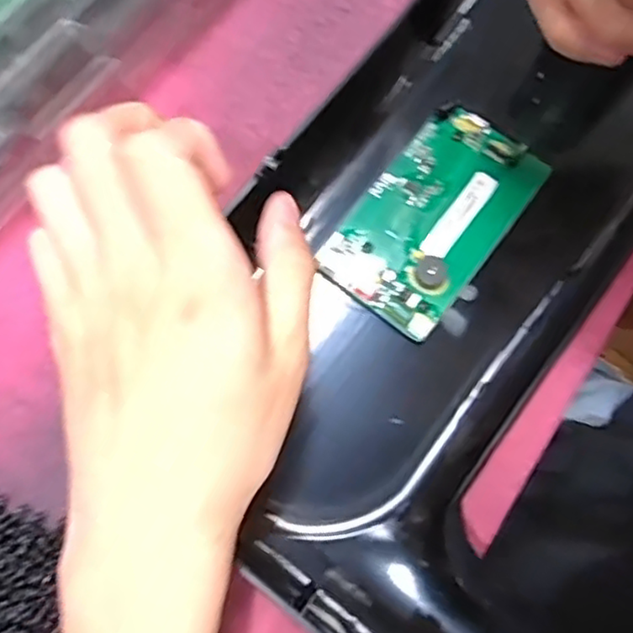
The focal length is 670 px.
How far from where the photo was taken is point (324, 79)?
33.4 centimetres

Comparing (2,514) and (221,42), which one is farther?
(221,42)

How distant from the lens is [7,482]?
27.7cm

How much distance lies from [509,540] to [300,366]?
26.3 cm

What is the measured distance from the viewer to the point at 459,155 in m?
0.32

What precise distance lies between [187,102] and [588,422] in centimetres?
35.1

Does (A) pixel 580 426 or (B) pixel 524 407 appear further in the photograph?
(A) pixel 580 426

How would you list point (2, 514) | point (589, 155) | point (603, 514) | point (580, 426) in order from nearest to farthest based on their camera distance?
point (2, 514), point (589, 155), point (603, 514), point (580, 426)

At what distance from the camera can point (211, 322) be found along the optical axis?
197 mm

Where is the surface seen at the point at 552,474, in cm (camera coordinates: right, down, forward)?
(16.5, 11.0, 47.8)

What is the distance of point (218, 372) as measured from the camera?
20.0cm

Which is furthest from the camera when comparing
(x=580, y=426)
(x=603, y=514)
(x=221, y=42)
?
(x=580, y=426)

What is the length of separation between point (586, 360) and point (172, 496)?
197mm

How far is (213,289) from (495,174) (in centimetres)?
17.5

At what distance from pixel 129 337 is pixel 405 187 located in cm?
16.3

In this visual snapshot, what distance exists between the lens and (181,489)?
0.20 meters

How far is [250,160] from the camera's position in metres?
0.32

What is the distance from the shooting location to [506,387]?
29.8 cm

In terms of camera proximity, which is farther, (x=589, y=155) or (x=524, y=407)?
(x=589, y=155)

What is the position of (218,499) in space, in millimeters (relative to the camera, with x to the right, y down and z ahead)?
(-29, 55, 203)

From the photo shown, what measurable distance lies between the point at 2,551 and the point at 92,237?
0.467 feet

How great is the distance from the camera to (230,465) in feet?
0.67

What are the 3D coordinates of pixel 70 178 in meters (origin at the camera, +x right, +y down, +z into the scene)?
(-0.074, -0.041, 0.198)
